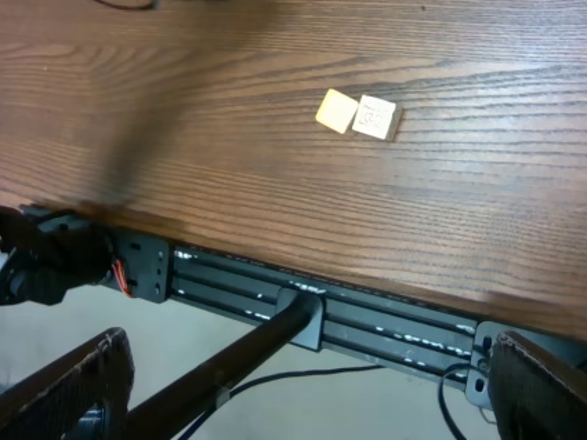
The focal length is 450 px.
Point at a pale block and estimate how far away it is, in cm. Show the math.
Location: (377, 116)
Opposite edges: (358, 112), (396, 123)
Apparent span = √((396 − 358)² + (123 − 112)²) = 40 px
Physical span ≈ 3.3 cm
Distance from the camera = focal length × physical span ÷ apparent span = 450 × 3.3 ÷ 40 = 37.1 cm
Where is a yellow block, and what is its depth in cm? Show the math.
Location: (337, 108)
Opposite edges: (329, 127), (345, 95)
Apparent span = √((345 − 329)² + (127 − 95)²) = 36 px
Physical span ≈ 3.0 cm
Distance from the camera = focal length × physical span ÷ apparent span = 450 × 3.0 ÷ 36 = 37.5 cm
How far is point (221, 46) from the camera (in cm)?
46.0
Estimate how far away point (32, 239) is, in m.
0.385
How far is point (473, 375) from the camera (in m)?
0.346
